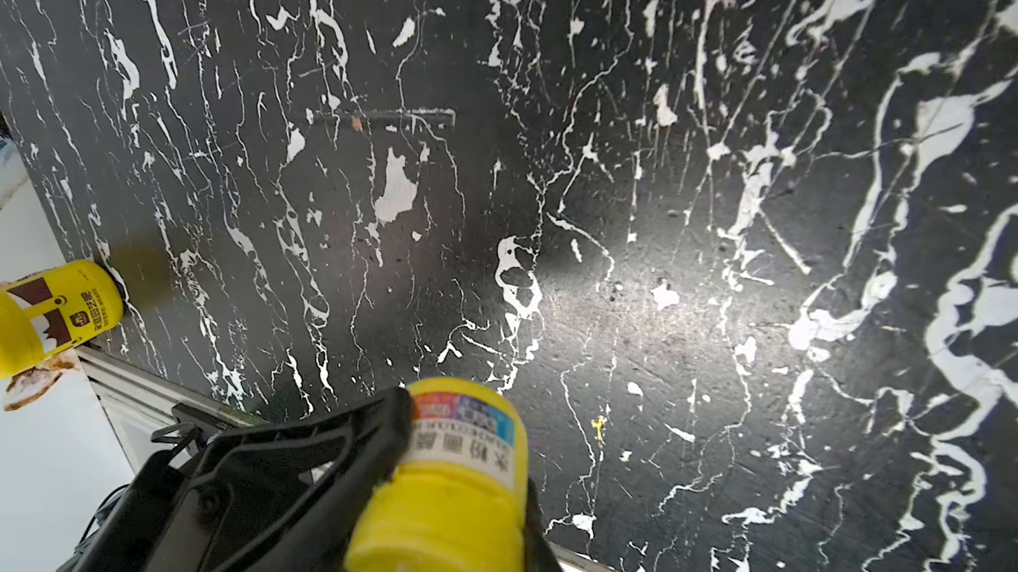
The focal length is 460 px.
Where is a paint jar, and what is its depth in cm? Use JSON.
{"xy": [436, 564], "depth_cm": 7.5}
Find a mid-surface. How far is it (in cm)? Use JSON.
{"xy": [670, 153], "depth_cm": 18.6}
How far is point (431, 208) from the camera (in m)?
0.250
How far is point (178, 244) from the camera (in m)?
0.386
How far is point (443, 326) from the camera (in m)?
0.280
